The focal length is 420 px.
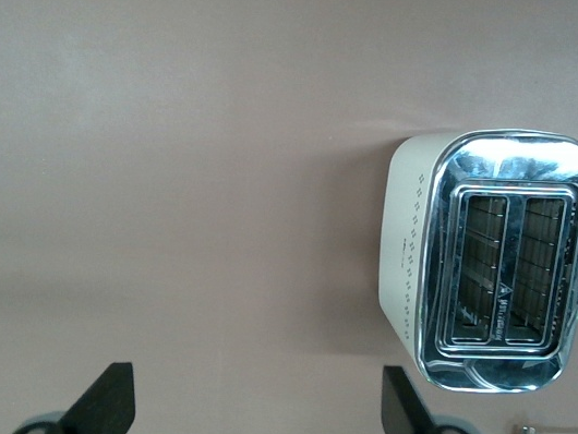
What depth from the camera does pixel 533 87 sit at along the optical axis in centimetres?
52.4

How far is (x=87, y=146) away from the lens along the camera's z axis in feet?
1.723

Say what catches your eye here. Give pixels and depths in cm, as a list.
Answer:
- cream toaster (505, 257): 37.6 cm

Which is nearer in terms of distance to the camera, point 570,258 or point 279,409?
point 570,258

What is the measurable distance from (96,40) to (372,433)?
638 millimetres

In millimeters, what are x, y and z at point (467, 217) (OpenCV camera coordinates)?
(166, 0, 392)

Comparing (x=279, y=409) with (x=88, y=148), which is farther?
(x=279, y=409)

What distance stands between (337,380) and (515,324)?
0.267m

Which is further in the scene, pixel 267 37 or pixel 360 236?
pixel 360 236

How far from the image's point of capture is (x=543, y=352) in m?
0.394

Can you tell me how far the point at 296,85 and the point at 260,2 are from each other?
0.104 meters

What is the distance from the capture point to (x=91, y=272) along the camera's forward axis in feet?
1.813

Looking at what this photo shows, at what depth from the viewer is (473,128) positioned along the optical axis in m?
0.531

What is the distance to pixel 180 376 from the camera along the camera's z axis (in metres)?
0.580

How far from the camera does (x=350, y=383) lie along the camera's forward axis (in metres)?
0.587

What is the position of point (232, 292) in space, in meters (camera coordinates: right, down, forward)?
(-0.075, 0.101, 0.561)

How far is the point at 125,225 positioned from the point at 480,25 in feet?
1.660

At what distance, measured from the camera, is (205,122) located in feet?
1.716
